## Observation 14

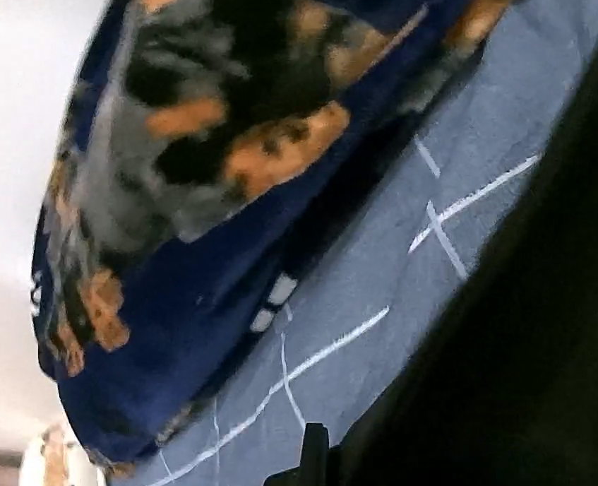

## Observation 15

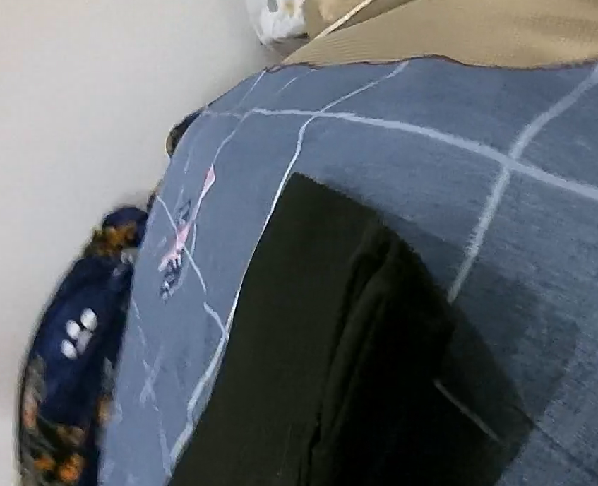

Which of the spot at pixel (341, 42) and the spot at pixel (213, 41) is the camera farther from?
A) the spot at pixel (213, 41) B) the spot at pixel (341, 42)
A

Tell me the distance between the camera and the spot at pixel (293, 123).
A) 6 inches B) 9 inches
B

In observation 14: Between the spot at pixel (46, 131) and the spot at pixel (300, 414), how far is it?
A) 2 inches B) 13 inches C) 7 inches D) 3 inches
B

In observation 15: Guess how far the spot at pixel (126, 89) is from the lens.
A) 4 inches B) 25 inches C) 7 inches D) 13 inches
B

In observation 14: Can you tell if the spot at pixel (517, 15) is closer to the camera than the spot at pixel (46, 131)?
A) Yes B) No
A

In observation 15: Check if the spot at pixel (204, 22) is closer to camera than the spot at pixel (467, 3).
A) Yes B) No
B

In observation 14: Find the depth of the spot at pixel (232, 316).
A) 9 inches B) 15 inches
A

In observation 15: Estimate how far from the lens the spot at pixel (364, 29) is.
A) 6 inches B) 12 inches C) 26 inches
B

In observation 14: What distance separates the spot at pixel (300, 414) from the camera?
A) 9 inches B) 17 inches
A

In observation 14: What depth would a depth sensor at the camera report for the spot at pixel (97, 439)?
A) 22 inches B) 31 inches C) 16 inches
C

